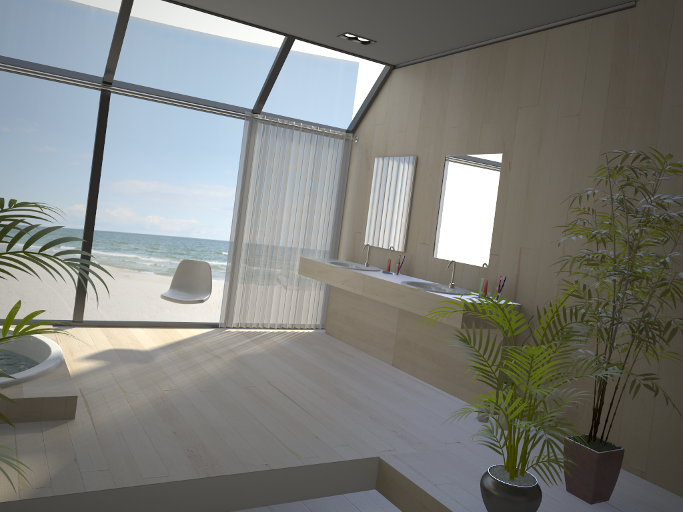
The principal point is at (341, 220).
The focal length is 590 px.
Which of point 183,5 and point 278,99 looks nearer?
point 183,5

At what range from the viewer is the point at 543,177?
4070 millimetres

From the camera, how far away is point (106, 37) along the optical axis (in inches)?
572

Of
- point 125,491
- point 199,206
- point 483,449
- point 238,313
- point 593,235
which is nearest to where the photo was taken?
point 125,491

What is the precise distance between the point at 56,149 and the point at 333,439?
13.2 metres

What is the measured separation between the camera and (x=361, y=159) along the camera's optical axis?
242 inches

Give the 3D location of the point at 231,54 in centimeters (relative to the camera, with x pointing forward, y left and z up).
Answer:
(1565, 293, 441)

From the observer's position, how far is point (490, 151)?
14.9 feet

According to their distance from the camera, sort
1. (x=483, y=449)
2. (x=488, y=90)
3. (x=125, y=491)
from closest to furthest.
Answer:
(x=125, y=491) < (x=483, y=449) < (x=488, y=90)

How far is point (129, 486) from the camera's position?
8.09ft

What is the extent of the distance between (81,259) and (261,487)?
1.57 metres

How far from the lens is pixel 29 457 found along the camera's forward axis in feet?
8.57

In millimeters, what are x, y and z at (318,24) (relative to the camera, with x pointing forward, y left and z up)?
(4800, 187, 1596)

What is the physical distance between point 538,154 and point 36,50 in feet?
43.8

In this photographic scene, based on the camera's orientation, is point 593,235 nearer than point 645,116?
Yes

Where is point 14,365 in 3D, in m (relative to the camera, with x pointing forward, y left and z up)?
(3.77, 2.09, -0.93)

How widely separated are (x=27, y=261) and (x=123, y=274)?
7.20 ft

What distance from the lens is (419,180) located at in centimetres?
525

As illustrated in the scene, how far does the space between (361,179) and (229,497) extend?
3.86m

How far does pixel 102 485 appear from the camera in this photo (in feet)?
8.03

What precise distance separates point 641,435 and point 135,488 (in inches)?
105

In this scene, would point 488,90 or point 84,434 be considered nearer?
point 84,434

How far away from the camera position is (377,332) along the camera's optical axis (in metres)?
5.34
